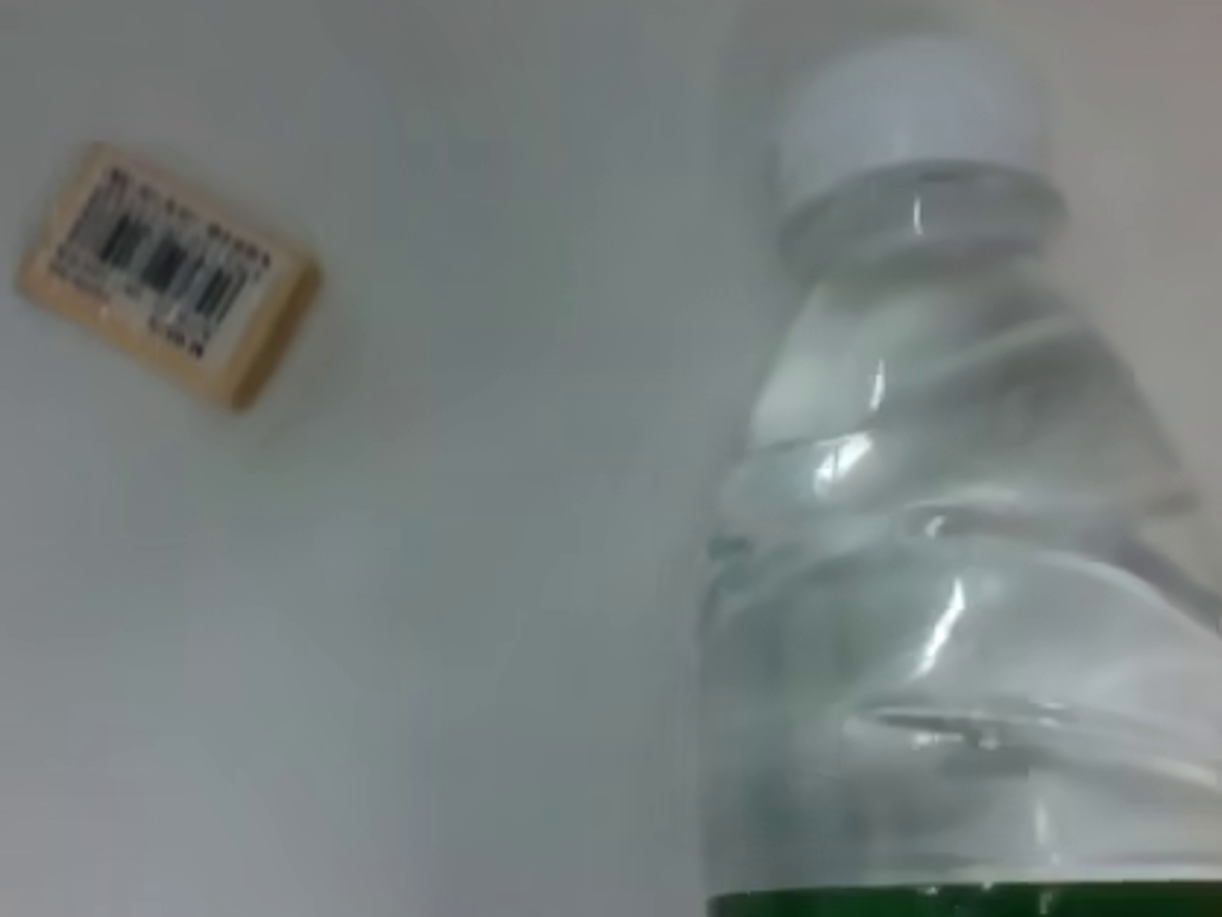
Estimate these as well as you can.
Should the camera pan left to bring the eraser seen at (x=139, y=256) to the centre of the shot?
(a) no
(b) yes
b
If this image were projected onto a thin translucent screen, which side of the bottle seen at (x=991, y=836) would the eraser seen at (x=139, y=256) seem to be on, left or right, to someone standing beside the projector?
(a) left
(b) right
a
